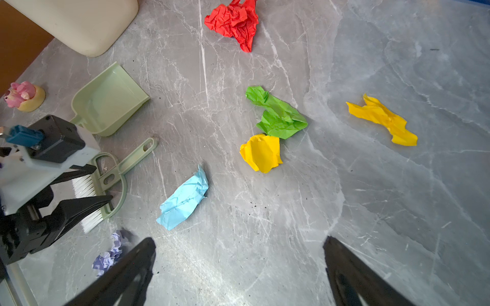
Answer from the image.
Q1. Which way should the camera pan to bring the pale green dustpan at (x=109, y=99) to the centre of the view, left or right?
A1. Left

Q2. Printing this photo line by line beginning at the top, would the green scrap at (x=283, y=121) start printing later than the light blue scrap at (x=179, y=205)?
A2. No

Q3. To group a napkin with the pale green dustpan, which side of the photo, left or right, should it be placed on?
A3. Left

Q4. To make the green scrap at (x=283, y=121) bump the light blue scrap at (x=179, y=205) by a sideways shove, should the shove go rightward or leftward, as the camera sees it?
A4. Leftward

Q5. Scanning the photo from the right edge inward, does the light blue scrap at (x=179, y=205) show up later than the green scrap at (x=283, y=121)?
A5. Yes

